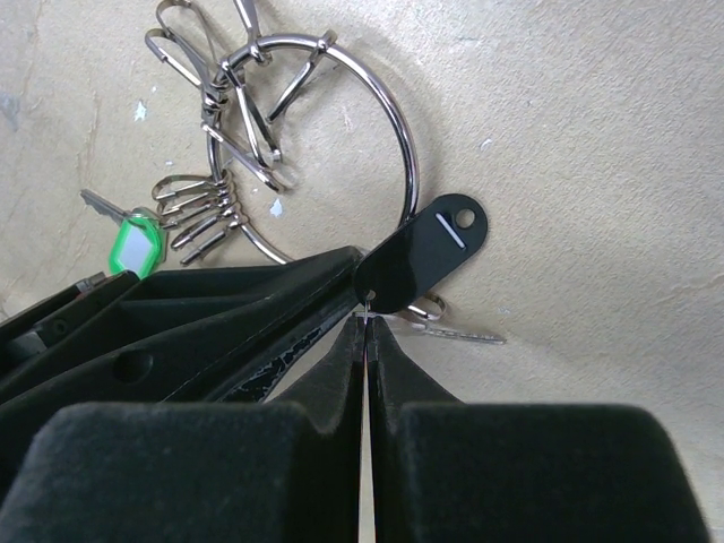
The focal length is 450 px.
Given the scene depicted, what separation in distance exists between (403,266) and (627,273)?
0.068 m

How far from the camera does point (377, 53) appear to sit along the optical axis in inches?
5.36

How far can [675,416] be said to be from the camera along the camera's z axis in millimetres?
141

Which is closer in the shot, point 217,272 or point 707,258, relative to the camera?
point 707,258

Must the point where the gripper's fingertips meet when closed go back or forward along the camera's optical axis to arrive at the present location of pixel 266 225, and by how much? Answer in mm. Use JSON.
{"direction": "forward", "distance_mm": 27}

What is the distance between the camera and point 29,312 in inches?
5.19

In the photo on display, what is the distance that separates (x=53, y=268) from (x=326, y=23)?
0.679ft

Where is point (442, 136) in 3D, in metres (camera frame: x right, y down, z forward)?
(0.023, -0.044, 0.138)

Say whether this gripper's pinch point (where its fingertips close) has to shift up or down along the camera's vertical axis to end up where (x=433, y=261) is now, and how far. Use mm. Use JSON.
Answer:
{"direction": "up", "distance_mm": 21}

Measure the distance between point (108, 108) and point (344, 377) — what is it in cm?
16.9

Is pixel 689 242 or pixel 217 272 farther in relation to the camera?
pixel 217 272

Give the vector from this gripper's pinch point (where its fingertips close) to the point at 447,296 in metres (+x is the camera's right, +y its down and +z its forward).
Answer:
(0.029, -0.009, 0.007)

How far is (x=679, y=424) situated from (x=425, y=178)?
0.375 ft

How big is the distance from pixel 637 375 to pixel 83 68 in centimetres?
24.1

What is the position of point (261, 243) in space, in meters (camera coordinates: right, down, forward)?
(-0.043, -0.014, 0.179)

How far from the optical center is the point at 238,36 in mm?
152

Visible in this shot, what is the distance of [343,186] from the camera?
15.7 cm

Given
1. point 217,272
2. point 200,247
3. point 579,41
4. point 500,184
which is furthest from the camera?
point 200,247

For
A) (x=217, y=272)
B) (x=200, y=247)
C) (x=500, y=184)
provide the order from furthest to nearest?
1. (x=200, y=247)
2. (x=217, y=272)
3. (x=500, y=184)

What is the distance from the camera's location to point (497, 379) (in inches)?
6.36

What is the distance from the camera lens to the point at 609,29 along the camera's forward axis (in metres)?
0.112

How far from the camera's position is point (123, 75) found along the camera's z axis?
176mm

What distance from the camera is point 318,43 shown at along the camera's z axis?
13.5 centimetres

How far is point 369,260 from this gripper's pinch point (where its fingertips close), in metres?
0.021

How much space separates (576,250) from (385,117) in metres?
0.073

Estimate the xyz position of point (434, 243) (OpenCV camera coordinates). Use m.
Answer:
(0.021, -0.011, 0.145)

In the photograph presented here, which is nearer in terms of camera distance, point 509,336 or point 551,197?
point 551,197
